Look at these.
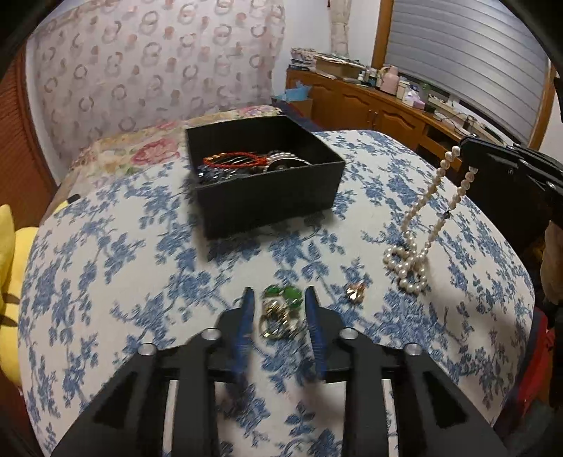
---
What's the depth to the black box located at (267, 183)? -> Estimated at 15.7 cm.
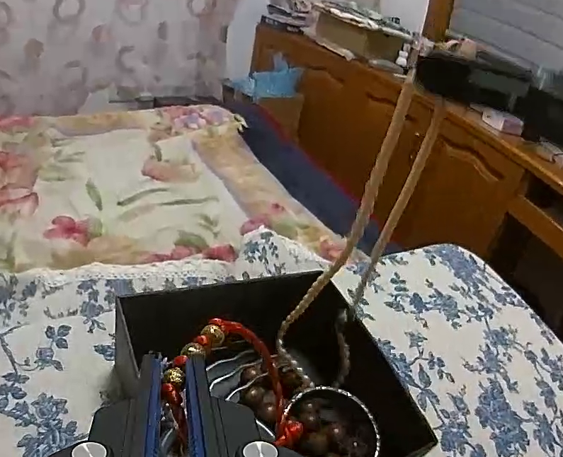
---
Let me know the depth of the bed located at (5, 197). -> Approximately 78.7 cm.
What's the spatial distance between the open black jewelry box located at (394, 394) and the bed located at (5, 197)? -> Around 87.4 cm, point to point.
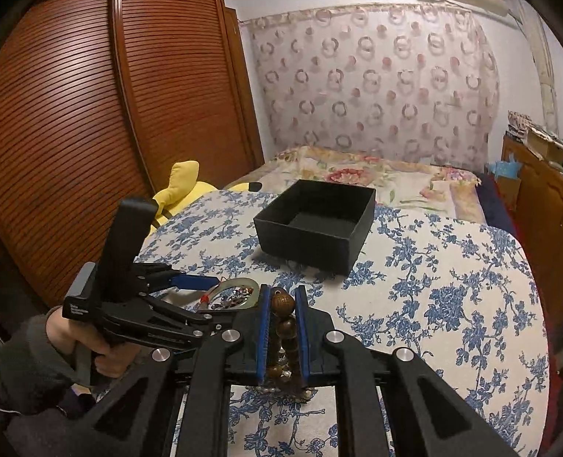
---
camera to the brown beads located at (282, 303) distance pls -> Estimated at 10.3 cm.
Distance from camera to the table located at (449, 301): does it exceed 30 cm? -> No.
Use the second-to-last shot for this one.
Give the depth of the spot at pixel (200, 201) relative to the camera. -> Somewhere near 94.6 cm.
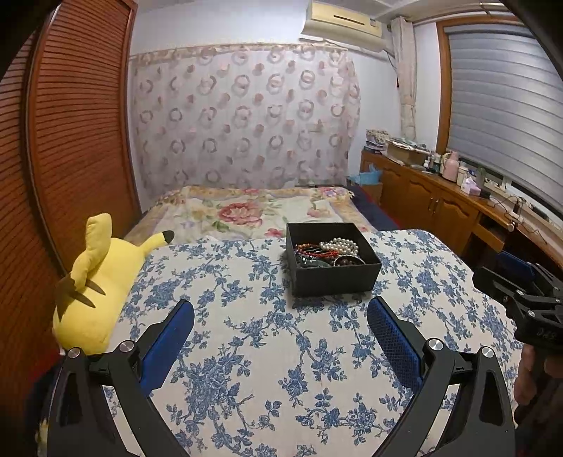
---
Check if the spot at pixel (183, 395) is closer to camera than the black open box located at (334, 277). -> Yes.
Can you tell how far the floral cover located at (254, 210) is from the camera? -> The depth is 122.7 cm.
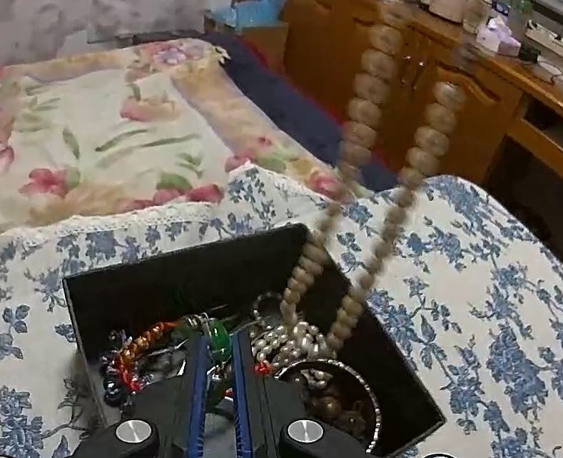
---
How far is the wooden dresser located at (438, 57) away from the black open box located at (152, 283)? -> Around 138.4 cm.
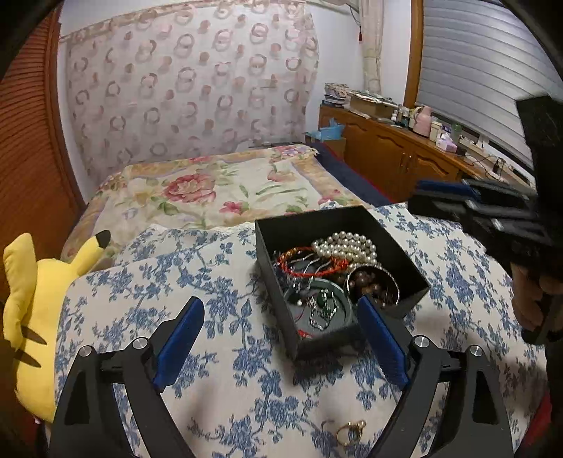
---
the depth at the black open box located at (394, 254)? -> Depth: 19.8 cm.
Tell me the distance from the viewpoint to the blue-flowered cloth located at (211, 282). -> Depth: 22.0 cm.
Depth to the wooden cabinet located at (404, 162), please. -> The camera is 124.9 cm from the wooden cabinet located at (404, 162).
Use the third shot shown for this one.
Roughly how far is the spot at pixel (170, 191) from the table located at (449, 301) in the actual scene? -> I get 75.9 cm.
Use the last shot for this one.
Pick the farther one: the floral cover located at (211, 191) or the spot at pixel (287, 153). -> The spot at pixel (287, 153) lies farther out.
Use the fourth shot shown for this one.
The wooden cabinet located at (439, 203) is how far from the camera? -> Close to 122.8 cm.
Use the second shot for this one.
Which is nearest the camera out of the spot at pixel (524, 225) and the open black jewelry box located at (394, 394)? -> The open black jewelry box located at (394, 394) is closer.
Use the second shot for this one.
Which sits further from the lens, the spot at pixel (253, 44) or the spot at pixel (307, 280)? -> My answer is the spot at pixel (253, 44).
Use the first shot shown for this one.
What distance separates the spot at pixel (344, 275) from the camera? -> Somewhere near 16.7 cm.
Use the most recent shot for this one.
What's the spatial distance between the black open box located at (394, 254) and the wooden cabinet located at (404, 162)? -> About 139.6 cm, straight-line.
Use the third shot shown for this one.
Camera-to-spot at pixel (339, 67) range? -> It's 160.2 cm away.
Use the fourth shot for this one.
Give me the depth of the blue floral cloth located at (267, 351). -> About 23.3 cm.
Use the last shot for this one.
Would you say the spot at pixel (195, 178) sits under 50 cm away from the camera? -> No.
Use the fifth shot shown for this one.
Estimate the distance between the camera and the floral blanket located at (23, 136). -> Estimated at 79.9 cm.
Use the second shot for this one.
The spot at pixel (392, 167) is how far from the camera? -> Somewhere near 160.4 cm.
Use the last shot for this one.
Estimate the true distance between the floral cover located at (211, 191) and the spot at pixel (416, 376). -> About 97.0 cm.
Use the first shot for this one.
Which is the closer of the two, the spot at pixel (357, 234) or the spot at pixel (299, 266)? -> The spot at pixel (299, 266), it seems.
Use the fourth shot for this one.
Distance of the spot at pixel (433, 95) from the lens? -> The camera is 132.8 cm from the spot at pixel (433, 95).
